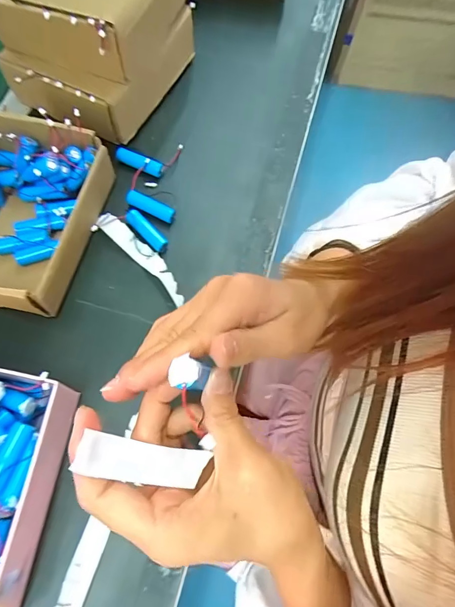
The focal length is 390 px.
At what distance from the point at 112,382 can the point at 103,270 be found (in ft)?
0.638

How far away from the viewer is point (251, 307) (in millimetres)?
206

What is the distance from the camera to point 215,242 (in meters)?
0.385

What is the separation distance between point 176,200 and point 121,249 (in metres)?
0.075

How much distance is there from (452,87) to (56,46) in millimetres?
1802

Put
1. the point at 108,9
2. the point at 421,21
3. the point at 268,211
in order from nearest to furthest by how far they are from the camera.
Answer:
1. the point at 268,211
2. the point at 108,9
3. the point at 421,21

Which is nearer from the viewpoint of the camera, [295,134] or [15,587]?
[15,587]

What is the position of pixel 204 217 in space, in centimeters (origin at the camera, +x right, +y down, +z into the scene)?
(-2.3, -8.7, 39.2)

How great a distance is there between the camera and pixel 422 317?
0.187m

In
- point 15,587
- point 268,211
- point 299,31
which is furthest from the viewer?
point 299,31

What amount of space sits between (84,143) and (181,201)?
103mm

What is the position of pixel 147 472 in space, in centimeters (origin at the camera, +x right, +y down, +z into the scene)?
(-3.7, 7.8, 17.9)

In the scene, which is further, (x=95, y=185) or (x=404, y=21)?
(x=404, y=21)

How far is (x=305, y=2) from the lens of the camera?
529 millimetres

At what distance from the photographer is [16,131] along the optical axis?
36.0 cm

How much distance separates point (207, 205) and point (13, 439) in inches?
10.60

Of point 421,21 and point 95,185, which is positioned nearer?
point 95,185

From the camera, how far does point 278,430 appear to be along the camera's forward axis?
0.414 meters

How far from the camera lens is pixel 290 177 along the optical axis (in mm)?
429

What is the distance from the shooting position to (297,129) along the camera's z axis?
17.77 inches

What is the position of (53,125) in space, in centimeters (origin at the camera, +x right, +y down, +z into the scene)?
(-15.4, -15.7, 33.8)

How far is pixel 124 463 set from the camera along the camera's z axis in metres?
0.174

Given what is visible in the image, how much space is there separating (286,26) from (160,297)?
1.389 ft
